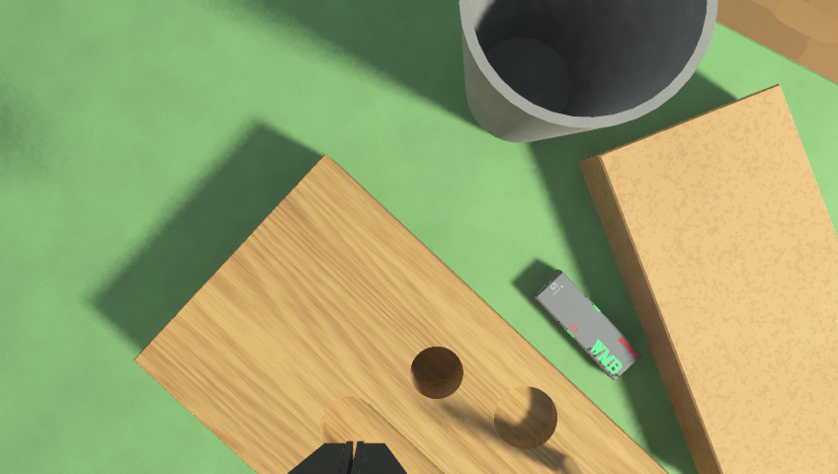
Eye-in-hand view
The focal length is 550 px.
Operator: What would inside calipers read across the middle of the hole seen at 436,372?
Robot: 0.8 inches.
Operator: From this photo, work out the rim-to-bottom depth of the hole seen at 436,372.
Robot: 1.0 inches.
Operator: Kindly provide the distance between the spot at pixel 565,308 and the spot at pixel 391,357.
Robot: 3.2 inches.
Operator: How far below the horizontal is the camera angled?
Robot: 88 degrees.
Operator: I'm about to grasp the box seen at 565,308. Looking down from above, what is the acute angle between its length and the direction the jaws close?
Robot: 46 degrees.
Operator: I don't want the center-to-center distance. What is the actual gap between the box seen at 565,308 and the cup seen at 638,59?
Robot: 2.3 inches.
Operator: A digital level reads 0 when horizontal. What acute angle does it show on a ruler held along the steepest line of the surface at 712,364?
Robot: 0 degrees.
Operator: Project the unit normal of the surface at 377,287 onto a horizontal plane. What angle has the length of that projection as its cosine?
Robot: 90 degrees.
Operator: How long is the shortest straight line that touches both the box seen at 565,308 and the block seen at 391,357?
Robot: 0.5 inches.
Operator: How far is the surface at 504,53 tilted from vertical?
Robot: 90 degrees.
